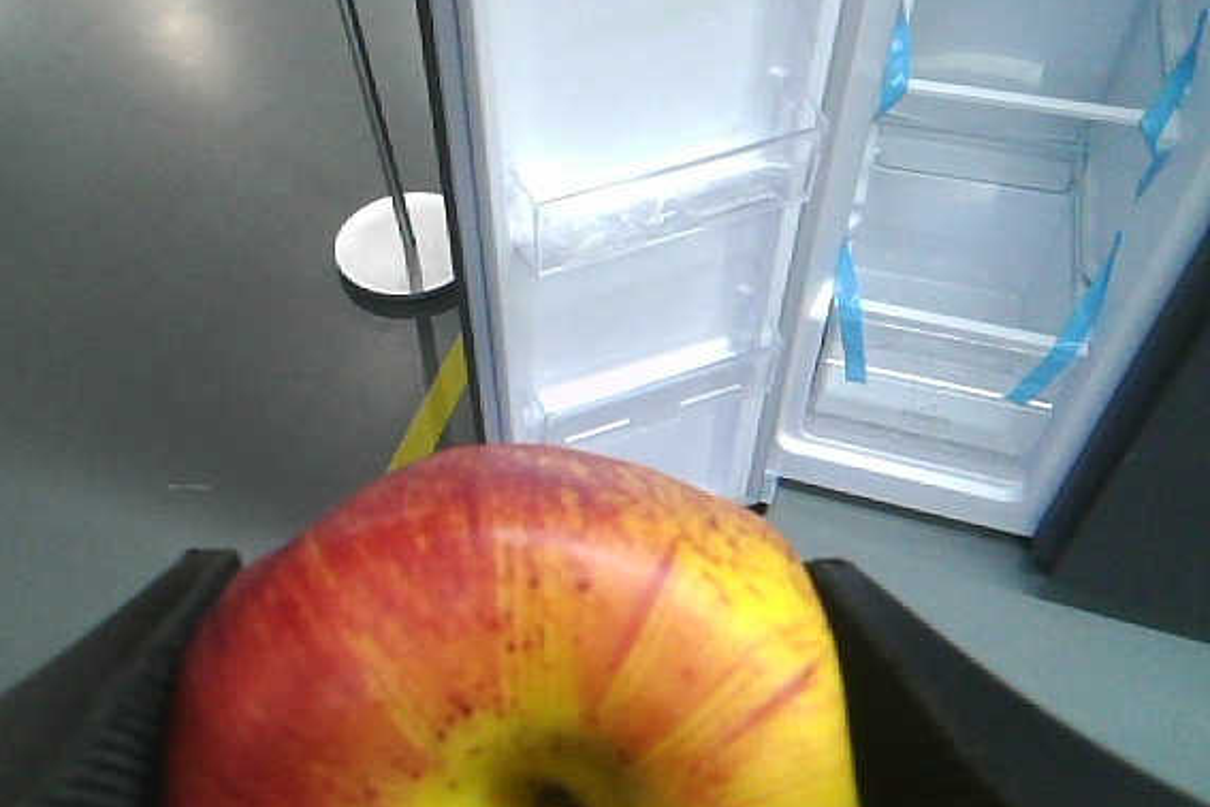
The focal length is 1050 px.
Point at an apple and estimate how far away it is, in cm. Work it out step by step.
Location: (515, 682)
Opposite edges: (184, 679), (839, 679)
Span in pixels = 839 - 184 = 655 px
Physical span ~ 5.8 cm
Distance = focal length * physical span / span in pixels = 1050 * 5.8 / 655 = 9.3 cm
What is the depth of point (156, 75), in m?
2.43
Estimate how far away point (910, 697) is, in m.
0.09
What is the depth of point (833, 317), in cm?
133.3
